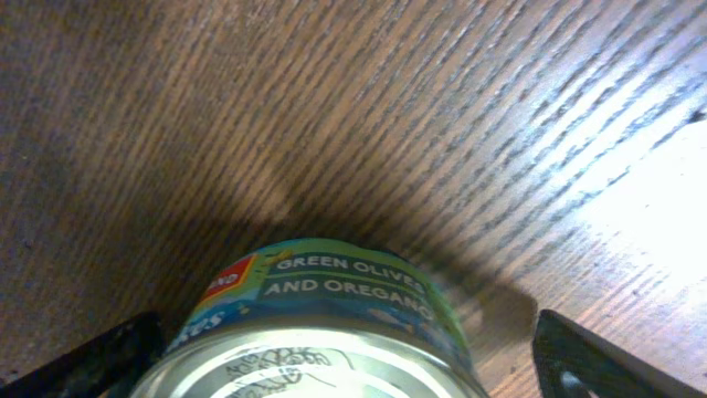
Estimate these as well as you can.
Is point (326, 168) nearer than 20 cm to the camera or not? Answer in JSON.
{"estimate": true}
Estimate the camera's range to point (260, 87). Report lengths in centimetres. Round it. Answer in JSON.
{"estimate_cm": 8}
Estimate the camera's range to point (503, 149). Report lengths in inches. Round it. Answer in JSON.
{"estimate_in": 3}
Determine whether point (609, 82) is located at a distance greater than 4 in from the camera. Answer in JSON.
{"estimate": false}
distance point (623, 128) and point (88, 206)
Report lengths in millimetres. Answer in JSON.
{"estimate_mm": 125}
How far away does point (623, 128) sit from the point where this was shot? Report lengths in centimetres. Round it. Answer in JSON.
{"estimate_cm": 8}
